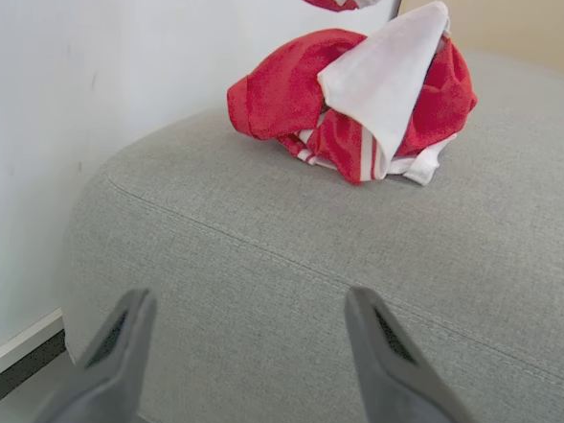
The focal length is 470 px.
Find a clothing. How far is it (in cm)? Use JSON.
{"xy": [358, 99], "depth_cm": 36.5}
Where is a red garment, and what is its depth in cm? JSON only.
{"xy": [278, 108], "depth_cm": 38.6}
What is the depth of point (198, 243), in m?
0.36
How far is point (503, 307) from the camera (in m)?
0.30
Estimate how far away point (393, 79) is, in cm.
35.6
